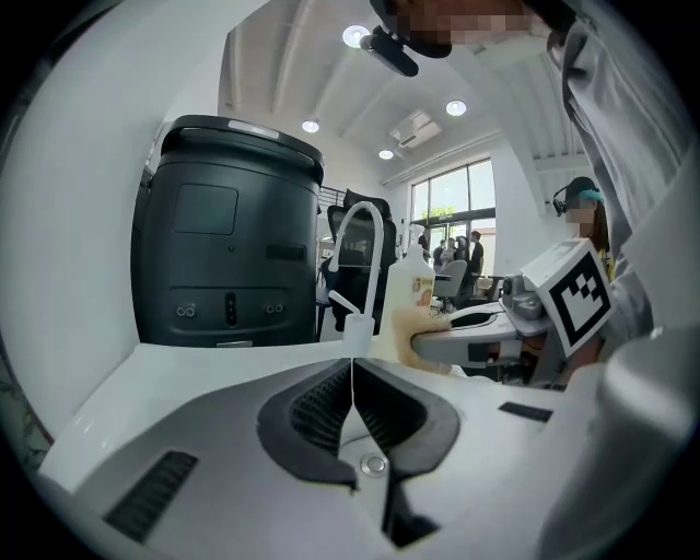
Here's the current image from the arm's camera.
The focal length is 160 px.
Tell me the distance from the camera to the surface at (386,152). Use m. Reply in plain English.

The estimated depth of the surface at (386,152) from the camera is 4.96 meters.

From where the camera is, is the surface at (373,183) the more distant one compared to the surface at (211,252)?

Yes.

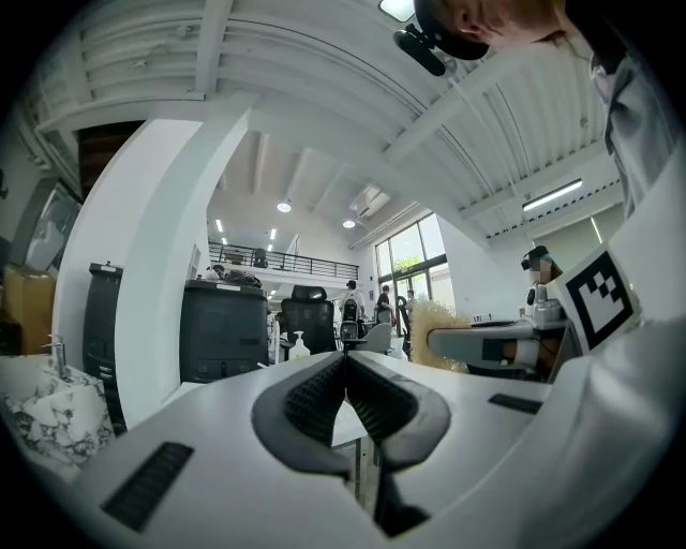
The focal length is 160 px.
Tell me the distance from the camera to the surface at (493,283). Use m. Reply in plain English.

The estimated depth of the surface at (493,283) from the camera is 3.14 meters.

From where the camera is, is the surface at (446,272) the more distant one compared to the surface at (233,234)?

No.

